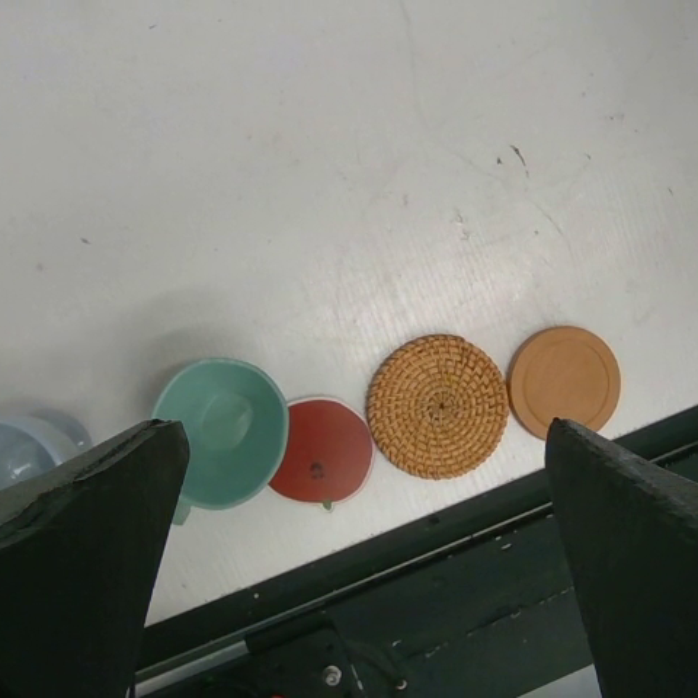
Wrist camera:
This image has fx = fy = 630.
the cups at (223, 428) forward distance from tips along the gripper's axis	17.0 cm.
the cups at (223, 428) sideways distance from gripper	Left 10.4 cm.
